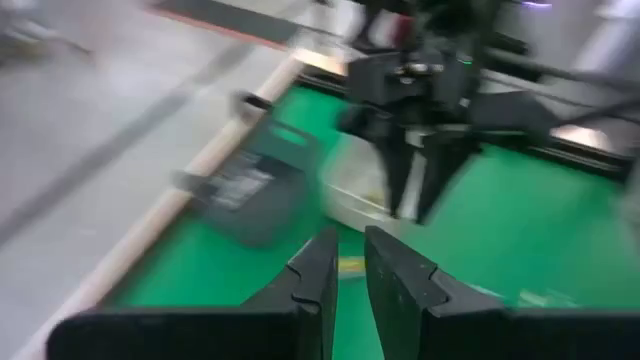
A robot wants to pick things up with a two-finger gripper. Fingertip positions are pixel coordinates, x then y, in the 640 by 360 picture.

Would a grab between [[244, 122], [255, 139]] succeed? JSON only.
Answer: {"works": true}

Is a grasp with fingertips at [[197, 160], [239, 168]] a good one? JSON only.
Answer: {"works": true}

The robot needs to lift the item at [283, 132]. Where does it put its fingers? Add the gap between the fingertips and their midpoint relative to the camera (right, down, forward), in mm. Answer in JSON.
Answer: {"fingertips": [[203, 151], [245, 162]], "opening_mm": 76, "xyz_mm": [-169, -45, 553]}

